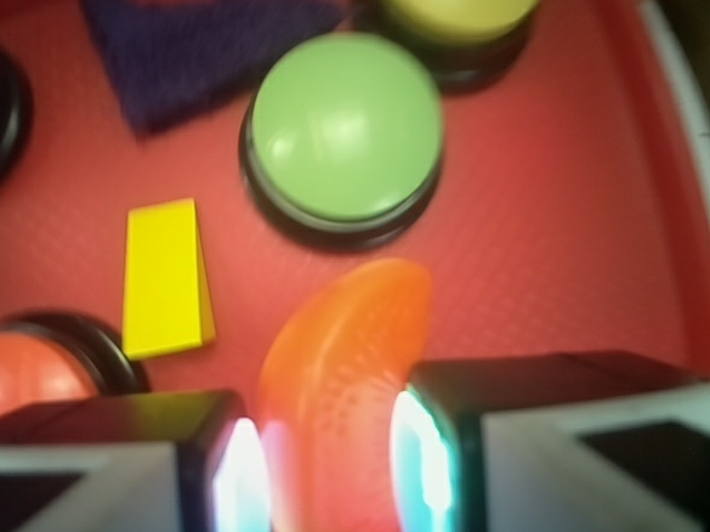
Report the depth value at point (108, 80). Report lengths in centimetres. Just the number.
18.0
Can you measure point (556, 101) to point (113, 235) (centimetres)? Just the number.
22.4
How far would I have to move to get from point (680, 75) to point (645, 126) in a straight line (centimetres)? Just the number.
6.3
